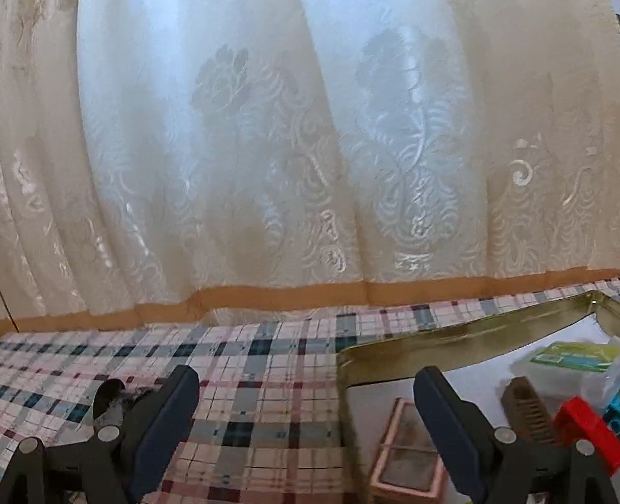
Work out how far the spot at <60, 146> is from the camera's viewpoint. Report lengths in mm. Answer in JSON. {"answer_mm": 269}
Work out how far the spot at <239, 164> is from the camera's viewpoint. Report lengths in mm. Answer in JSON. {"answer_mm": 305}
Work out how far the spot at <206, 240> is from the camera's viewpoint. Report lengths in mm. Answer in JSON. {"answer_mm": 346}
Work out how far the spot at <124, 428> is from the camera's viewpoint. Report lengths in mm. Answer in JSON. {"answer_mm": 65}
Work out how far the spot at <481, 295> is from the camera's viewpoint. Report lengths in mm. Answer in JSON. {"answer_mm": 338}
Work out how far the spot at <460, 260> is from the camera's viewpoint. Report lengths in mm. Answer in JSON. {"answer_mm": 325}
